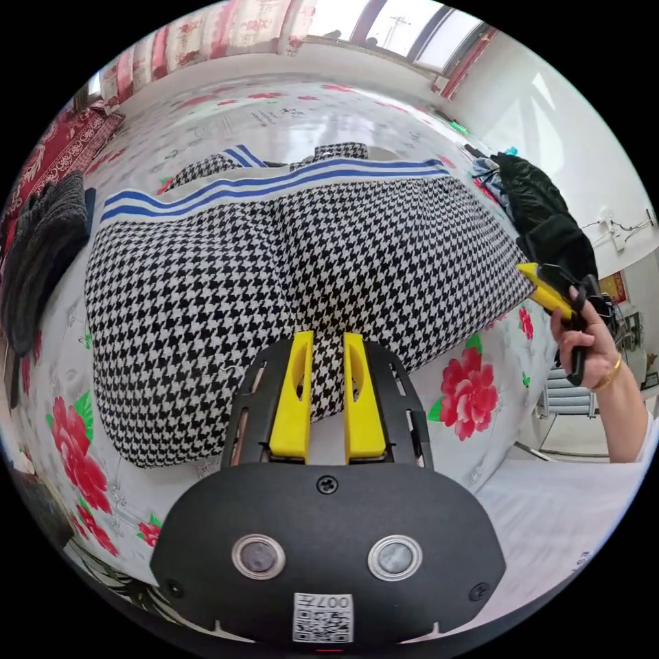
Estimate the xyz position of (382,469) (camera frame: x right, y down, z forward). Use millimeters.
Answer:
(15, 40, 49)

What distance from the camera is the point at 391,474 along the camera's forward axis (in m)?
0.047

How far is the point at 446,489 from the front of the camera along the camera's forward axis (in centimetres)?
4.2

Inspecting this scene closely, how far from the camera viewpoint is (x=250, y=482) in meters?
0.044

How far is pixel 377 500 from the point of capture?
4.1 cm

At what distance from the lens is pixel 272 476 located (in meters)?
0.046

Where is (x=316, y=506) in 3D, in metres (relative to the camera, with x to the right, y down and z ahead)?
(-0.005, 0.046, 0.040)

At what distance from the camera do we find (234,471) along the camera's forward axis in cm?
4.6

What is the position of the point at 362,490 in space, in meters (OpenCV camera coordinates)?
(0.008, 0.044, 0.044)

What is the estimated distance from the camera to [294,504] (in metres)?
0.040

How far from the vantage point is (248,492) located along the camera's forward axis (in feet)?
0.135

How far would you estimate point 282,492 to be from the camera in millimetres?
42
